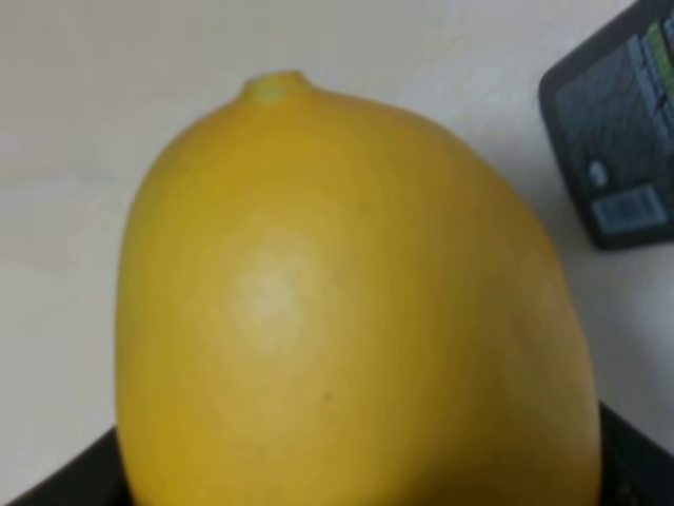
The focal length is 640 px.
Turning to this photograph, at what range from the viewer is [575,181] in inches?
8.08

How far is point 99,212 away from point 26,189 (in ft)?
0.072

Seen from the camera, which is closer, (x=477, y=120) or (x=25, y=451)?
(x=25, y=451)

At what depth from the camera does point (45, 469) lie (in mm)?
175

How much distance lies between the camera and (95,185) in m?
0.195

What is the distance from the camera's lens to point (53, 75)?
0.660 ft

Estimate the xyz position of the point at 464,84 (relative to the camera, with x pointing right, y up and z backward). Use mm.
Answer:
(44, 55, -218)

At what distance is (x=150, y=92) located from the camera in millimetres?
204

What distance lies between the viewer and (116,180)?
196 millimetres

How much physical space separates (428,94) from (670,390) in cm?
12.2

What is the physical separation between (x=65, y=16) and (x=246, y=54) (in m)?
0.058

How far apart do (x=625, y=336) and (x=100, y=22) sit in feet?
0.640

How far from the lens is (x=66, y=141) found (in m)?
0.197

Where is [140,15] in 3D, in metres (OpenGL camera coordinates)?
(-0.063, 0.075, -0.209)

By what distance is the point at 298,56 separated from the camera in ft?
0.698

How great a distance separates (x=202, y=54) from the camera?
0.209 metres

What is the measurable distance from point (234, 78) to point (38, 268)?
0.083m

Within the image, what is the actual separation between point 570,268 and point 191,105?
0.132 meters

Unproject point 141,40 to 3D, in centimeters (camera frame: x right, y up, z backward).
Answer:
(-6.2, 6.7, -20.7)
